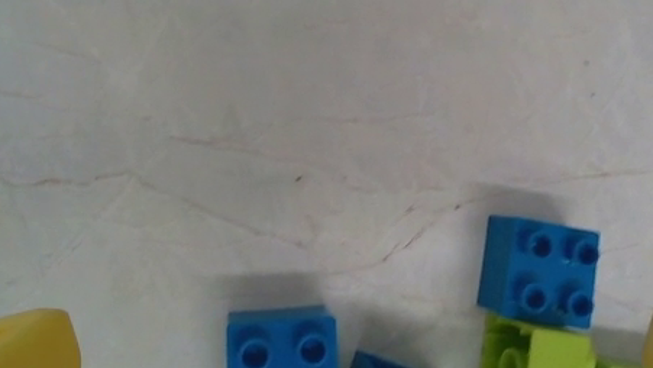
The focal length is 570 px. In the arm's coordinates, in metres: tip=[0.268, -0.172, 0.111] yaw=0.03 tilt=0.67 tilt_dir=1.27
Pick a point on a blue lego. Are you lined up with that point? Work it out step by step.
Blue lego: pixel (281, 352)
Spot straight below the gripper: (285, 283)
Error right in the image ≈ -0.004 m
Error up in the image ≈ -0.017 m
Image right, in the arm's axes = (cos(yaw), sin(yaw)) = (cos(0.03), sin(0.03)) = (1.000, 0.030)
Image up, in the arm's axes = (-sin(yaw), cos(yaw)) = (-0.030, 1.000)
Move = error right × image right + error up × image up = -0.004 × (1.000, 0.030) + (-0.017) × (-0.030, 1.000) = (-0.003, -0.017) m
Target = tip + move = (0.268, -0.172) + (-0.003, -0.017) = (0.265, -0.189) m
Length of the move = √((-0.003)² + (-0.017)²) = 0.017 m
Lined up (within 0.02 m)? 0.017 < 0.02, so yes
